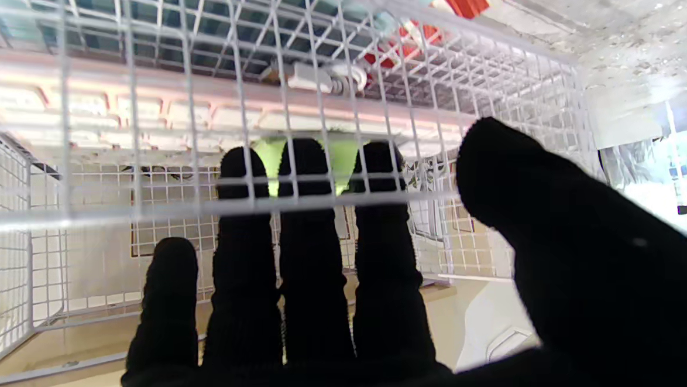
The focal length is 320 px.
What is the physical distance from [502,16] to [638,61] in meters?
0.153

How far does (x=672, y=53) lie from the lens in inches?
9.17

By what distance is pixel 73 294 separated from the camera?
0.373m

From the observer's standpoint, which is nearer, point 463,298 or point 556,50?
point 556,50

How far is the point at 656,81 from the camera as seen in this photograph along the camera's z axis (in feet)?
0.936

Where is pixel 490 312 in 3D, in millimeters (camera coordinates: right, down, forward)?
(322, 262, 715)

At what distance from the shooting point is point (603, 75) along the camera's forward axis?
25.7cm

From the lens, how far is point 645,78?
0.905 feet

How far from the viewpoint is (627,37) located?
0.662 ft

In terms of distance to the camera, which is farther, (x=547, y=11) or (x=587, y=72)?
(x=587, y=72)

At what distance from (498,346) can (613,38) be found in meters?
0.671

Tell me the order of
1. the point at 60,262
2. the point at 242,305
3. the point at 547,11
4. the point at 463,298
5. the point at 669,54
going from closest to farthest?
the point at 242,305, the point at 547,11, the point at 669,54, the point at 60,262, the point at 463,298

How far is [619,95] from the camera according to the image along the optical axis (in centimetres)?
31.4

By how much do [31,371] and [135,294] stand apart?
0.244 meters

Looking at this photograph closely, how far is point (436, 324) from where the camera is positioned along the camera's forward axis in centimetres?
60.4

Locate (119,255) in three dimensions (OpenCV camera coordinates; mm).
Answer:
(-297, 82, 410)

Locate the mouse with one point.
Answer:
(274,156)

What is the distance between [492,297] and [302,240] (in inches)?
29.32
